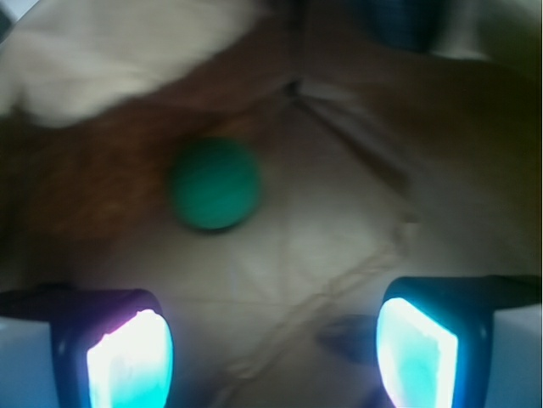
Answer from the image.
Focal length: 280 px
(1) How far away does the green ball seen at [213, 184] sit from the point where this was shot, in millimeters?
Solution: 132 millimeters
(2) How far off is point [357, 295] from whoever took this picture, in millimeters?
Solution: 128 millimeters
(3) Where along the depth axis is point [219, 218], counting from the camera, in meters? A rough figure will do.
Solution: 0.13 meters
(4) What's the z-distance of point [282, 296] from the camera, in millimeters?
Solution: 130 millimeters
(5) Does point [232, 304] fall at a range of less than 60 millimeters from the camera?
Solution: No
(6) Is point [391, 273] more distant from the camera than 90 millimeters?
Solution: Yes
